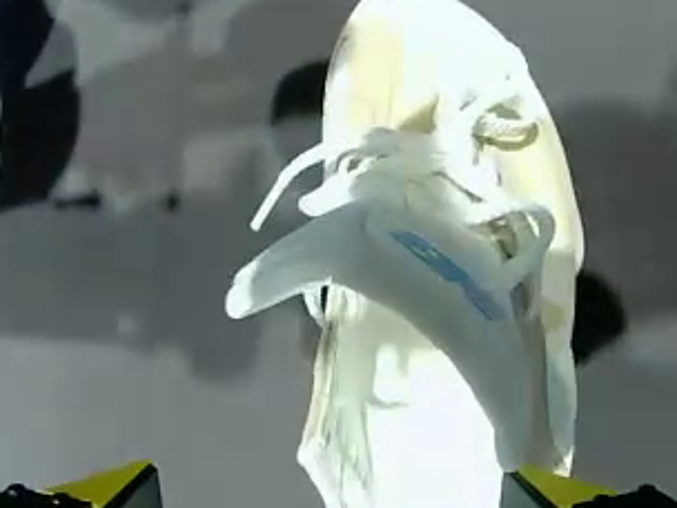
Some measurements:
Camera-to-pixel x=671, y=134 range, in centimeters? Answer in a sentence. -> The distance from the camera to pixel x=671, y=134 is 18.5 cm.
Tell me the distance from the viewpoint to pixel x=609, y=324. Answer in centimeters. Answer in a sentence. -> Pixel x=609, y=324 lies at roughly 19.6 cm from the camera.
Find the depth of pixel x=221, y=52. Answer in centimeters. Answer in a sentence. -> The camera is separated from pixel x=221, y=52 by 26.2 cm.
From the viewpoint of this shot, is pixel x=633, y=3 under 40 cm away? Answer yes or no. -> Yes.
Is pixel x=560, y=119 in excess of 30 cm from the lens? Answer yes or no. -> No.
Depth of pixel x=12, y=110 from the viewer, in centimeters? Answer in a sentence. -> The camera sees pixel x=12, y=110 at a depth of 33.4 cm.
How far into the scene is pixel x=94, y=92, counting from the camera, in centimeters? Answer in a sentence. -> Pixel x=94, y=92 is at a depth of 29.6 cm.
